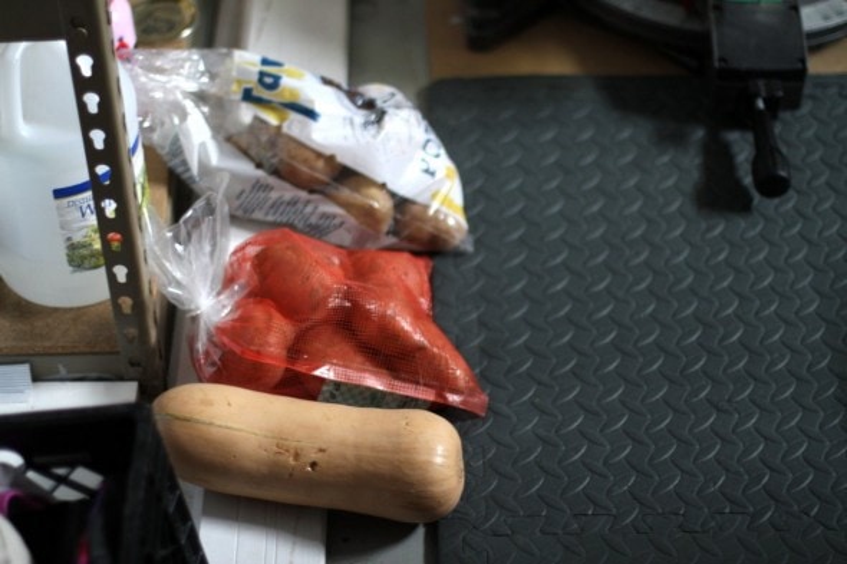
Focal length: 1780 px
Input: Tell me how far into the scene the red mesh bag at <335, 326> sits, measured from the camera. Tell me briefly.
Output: Somewhere near 1.60 meters.
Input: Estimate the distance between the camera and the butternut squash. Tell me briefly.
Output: Approximately 1.50 meters.
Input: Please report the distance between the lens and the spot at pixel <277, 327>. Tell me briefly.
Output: Depth: 1.58 meters.
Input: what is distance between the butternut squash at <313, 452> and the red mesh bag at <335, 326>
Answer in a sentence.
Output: It's about 0.14 meters.
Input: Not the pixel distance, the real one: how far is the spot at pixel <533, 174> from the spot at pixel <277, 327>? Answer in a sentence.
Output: My estimate is 0.40 meters.
